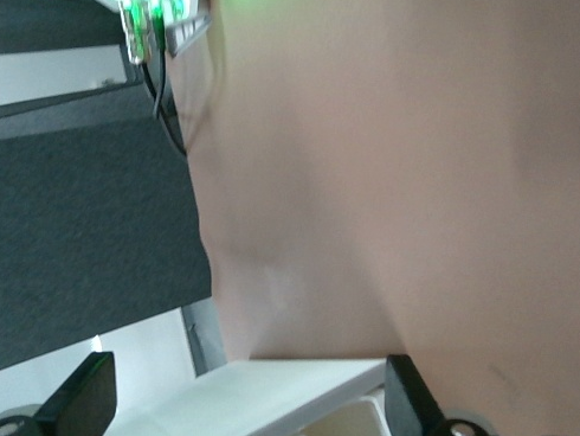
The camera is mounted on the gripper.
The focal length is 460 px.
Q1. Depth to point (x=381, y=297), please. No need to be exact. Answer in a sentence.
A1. Point (x=381, y=297) has a depth from the camera of 33cm.

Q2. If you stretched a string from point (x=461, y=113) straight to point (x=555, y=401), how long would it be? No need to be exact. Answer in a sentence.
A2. Measured point to point, point (x=461, y=113) and point (x=555, y=401) are 15cm apart.

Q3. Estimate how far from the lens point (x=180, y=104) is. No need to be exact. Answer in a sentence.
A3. The distance between the lens and point (x=180, y=104) is 62cm.

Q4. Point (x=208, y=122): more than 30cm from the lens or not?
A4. Yes

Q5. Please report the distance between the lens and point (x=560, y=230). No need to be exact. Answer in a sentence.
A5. Point (x=560, y=230) sits 20cm from the camera.

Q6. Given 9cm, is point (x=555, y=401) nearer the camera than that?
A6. No

